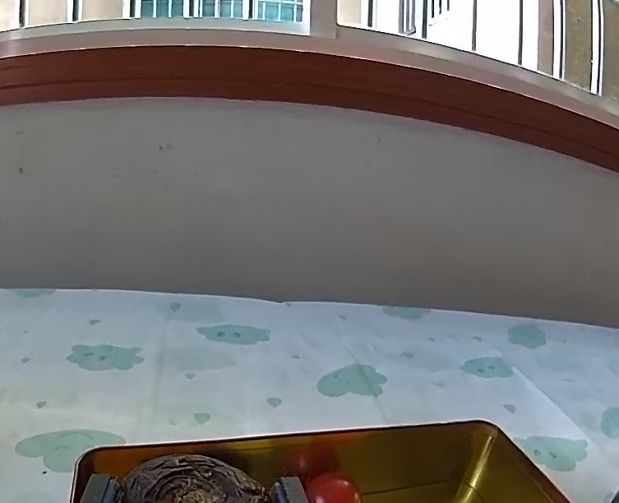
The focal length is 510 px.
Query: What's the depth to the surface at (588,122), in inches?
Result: 26.3 inches from the camera.
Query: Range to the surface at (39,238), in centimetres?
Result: Close to 61.4 centimetres.
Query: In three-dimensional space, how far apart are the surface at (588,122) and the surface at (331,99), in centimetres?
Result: About 39.7 centimetres.
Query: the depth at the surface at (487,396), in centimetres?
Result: Roughly 41.6 centimetres.
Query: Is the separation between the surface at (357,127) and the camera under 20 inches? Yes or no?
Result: No
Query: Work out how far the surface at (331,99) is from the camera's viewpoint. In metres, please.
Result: About 0.619 metres.
